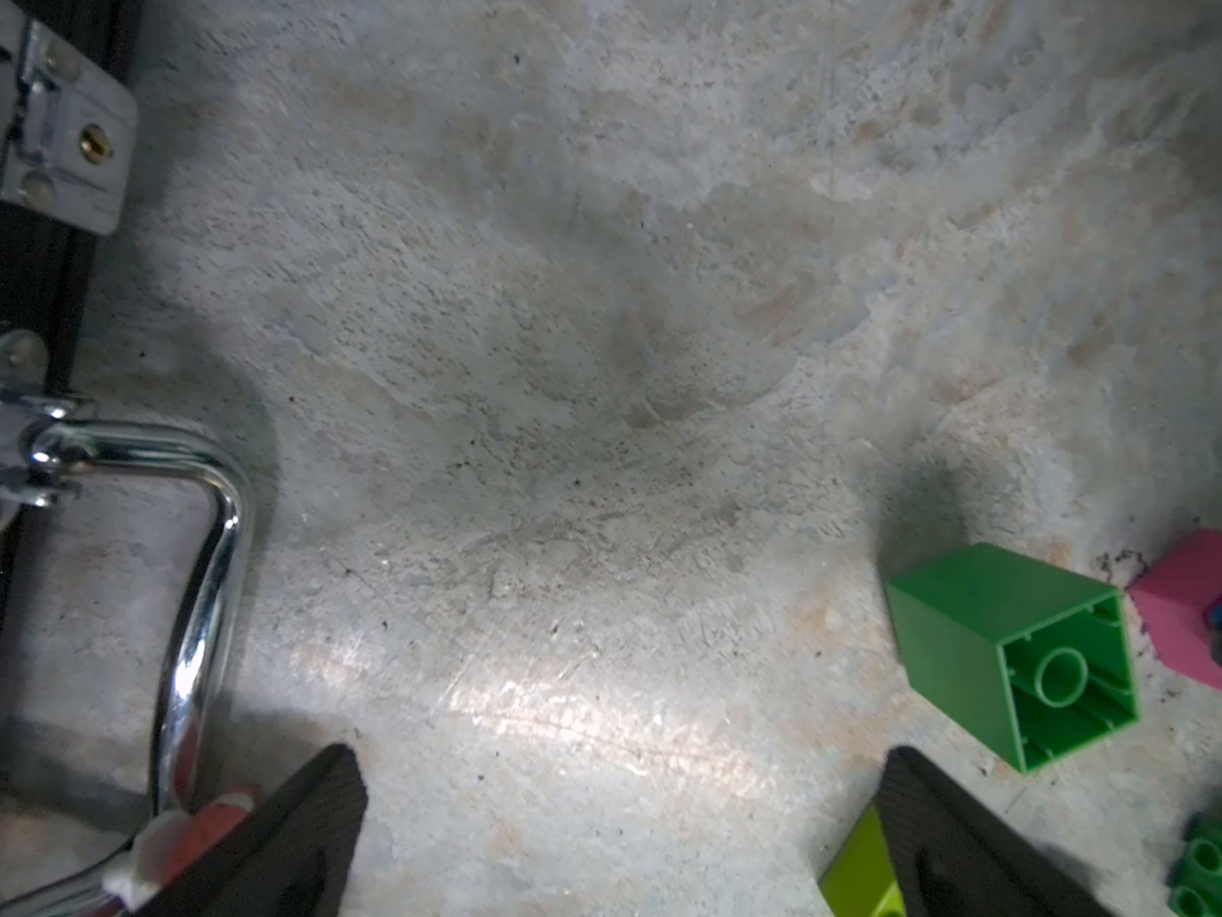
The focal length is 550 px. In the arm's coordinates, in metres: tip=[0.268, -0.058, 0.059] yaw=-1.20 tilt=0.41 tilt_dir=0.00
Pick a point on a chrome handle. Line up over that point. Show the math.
Chrome handle: pixel (213, 550)
Going straight down, the gripper lands at: (590, 634)
Offset right in the image ≈ -0.085 m
Offset up in the image ≈ 0.028 m
Image right, in the arm's axes = (cos(yaw), sin(yaw)) = (cos(-1.20), sin(-1.20)) = (0.362, -0.932)
Image up, in the arm's axes = (-sin(yaw), cos(yaw)) = (0.932, 0.362)
Move = offset right * image right + offset up * image up = -0.085 * (0.362, -0.932) + 0.028 * (0.932, 0.362) = (-0.005, 0.089) m
Target = tip + move = (0.268, -0.058) + (-0.005, 0.089) = (0.263, 0.031) m
Length of the move = sqrt((-0.005)^2 + 0.089^2) = 0.089 m
Lined up already (within 0.02 m)? 0.089 >= 0.02, so no
